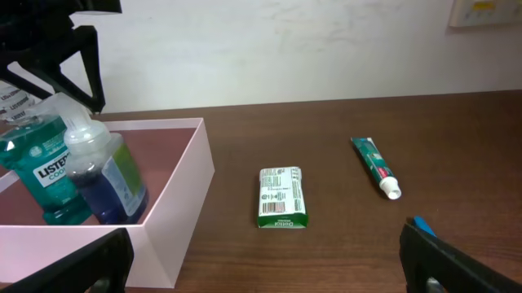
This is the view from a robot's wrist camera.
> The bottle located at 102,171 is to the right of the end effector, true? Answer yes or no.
No.
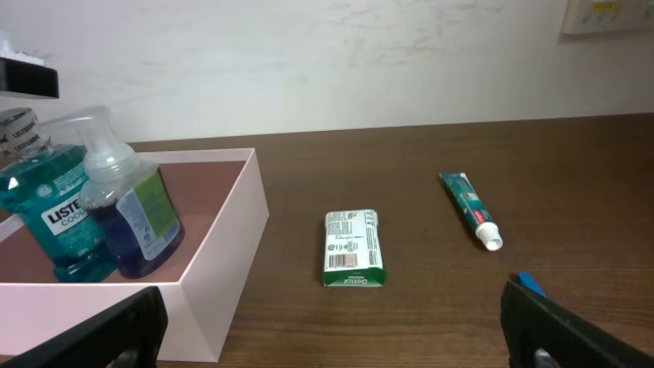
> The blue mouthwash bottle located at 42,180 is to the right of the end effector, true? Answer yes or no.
No.
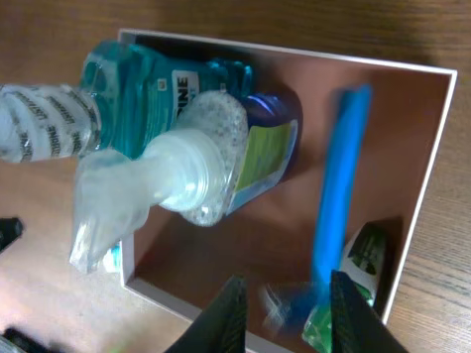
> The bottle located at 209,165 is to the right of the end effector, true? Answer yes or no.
No.
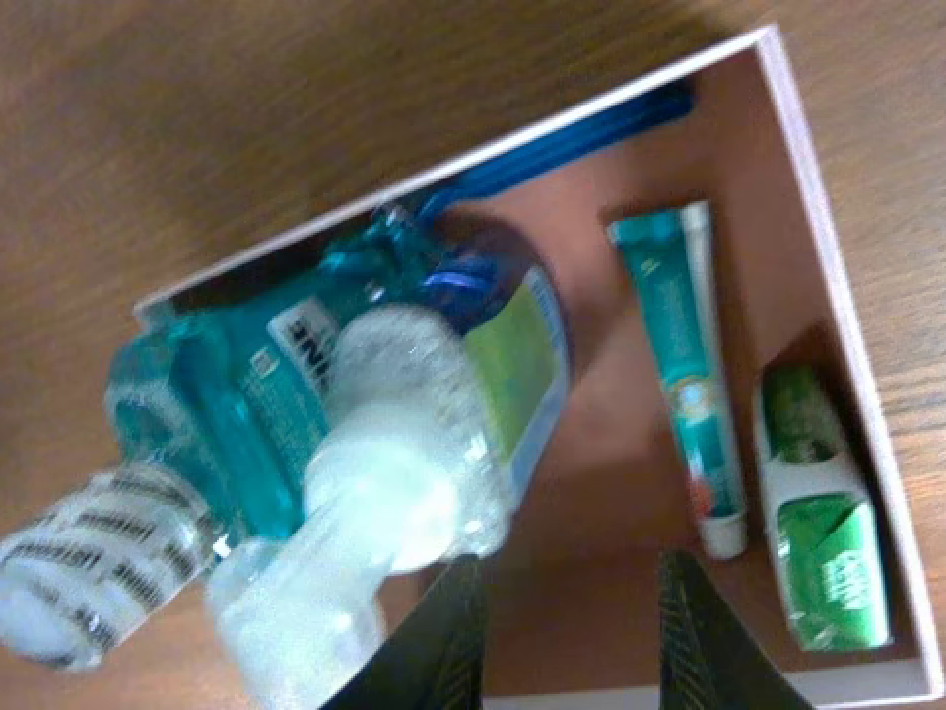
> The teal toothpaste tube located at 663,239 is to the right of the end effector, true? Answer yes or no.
Yes.
